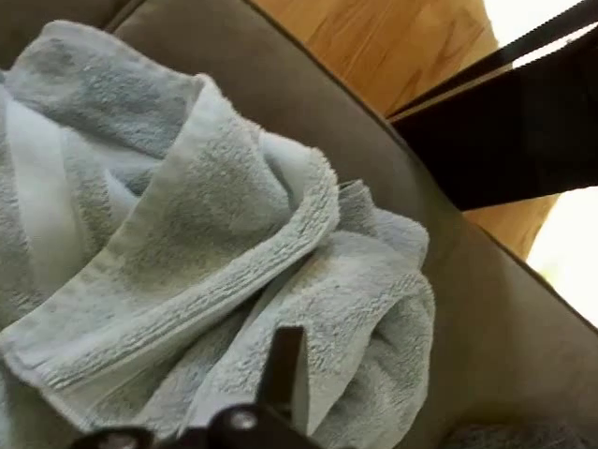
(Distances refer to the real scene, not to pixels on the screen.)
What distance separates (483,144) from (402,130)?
0.099 meters

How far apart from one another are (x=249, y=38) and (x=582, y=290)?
994 mm

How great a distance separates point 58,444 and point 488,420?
377 millimetres

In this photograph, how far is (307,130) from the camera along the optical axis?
1.840ft

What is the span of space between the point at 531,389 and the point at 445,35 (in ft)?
2.733

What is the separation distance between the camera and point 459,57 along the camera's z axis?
128.0 cm

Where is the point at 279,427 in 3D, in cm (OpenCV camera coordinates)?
(-0.3, 3.3, 11.2)

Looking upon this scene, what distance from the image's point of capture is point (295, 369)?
0.133 metres

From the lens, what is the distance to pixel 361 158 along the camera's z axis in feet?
1.877

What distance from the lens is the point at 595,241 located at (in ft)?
4.322

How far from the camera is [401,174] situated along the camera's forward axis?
58.3 centimetres

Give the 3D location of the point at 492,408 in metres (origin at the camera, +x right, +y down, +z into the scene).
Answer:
(0.174, 0.165, 0.596)

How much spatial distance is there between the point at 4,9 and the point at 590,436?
0.614m

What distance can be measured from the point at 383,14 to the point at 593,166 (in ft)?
2.741

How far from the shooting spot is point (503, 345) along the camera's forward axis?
606mm

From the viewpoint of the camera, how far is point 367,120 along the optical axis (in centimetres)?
58.0

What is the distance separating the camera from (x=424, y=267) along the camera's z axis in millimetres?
581

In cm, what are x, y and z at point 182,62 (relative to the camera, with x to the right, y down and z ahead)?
(-8.7, -12.2, 53.7)
